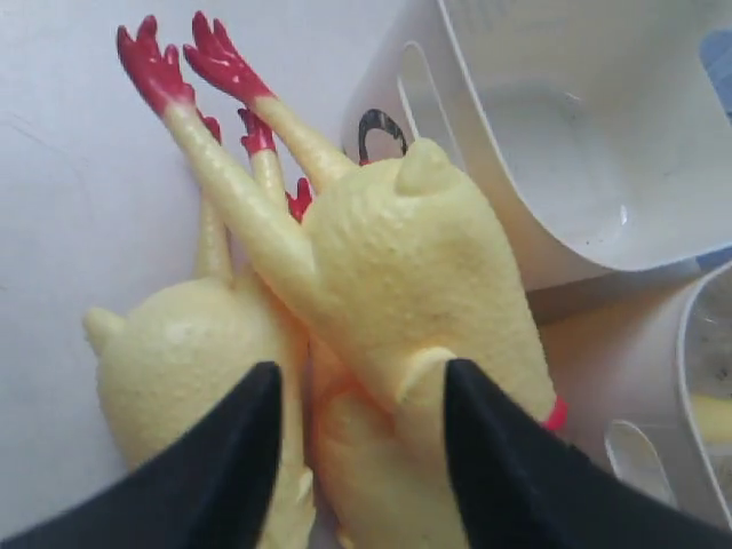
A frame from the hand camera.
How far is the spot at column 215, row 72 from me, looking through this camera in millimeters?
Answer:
242 millimeters
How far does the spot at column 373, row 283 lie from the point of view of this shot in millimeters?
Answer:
185 millimeters
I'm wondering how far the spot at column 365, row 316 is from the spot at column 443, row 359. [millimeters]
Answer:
30 millimeters
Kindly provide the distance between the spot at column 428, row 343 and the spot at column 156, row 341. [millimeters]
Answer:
99 millimeters
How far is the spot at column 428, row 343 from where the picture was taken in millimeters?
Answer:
189 millimeters
